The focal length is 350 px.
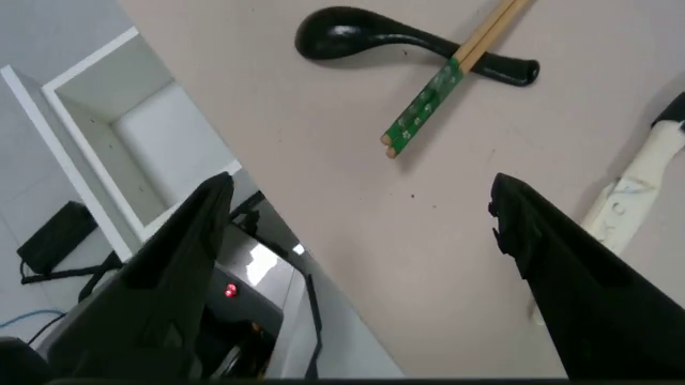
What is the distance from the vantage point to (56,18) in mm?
1125

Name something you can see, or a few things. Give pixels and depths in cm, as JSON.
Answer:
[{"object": "chopsticks", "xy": [450, 74], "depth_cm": 22.0}, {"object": "white utensil", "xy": [642, 170], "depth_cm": 22.3}, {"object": "spoon", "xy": [353, 31], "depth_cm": 23.3}]

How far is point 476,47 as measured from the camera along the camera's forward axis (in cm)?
23.3

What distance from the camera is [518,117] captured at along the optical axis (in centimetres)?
24.4

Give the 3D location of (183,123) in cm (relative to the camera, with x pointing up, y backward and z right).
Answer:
(14.0, -69.0, -31.0)

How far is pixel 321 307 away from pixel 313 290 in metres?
0.080

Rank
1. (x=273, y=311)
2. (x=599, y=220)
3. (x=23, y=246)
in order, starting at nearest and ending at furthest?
1. (x=599, y=220)
2. (x=273, y=311)
3. (x=23, y=246)

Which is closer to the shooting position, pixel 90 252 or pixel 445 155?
pixel 445 155

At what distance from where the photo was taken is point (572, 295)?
0.079 metres

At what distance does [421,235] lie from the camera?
22.6 centimetres

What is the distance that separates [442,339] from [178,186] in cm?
60.3

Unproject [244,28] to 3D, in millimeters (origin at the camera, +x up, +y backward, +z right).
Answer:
(125, -261, -71)

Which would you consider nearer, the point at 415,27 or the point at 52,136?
the point at 415,27

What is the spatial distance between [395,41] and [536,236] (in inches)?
7.17

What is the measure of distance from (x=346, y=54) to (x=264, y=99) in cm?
6.6

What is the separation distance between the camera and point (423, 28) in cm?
26.0

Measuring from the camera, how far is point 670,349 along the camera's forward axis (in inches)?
2.35

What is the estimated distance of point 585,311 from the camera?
74 mm
